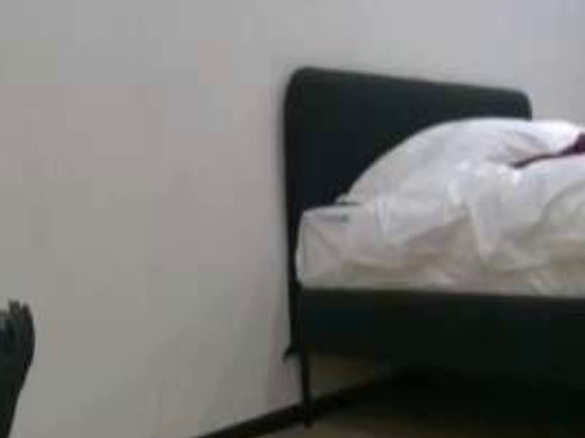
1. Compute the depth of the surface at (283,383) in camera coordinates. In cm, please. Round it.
217 centimetres from the camera.
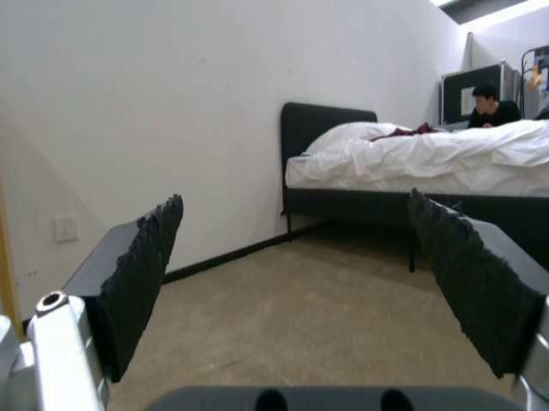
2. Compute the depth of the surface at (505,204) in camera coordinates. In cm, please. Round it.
121 centimetres from the camera.
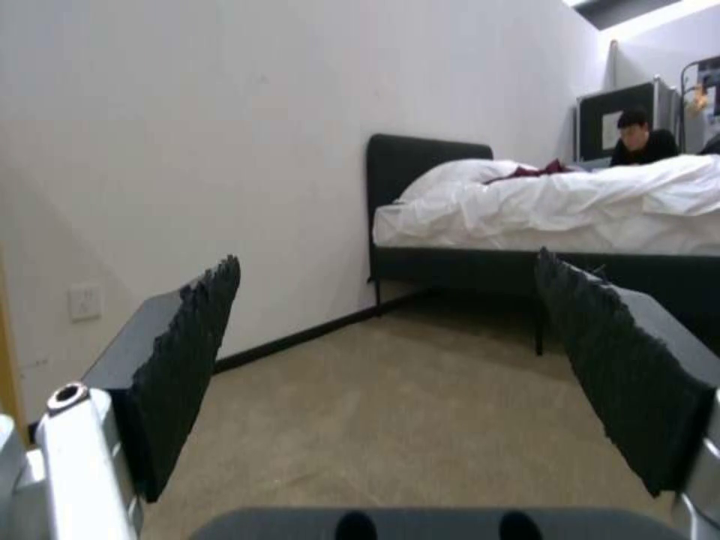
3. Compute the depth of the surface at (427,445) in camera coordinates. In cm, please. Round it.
102 centimetres from the camera.
